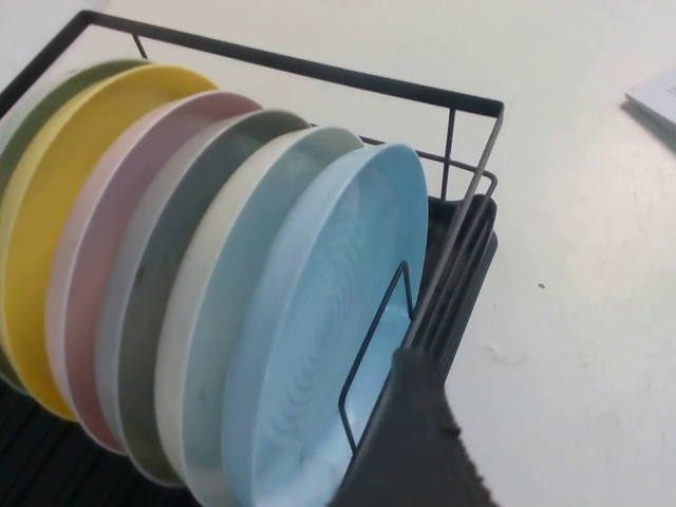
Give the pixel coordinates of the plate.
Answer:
(338, 306)

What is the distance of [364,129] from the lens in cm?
49.2

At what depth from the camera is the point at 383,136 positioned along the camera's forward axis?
0.48m
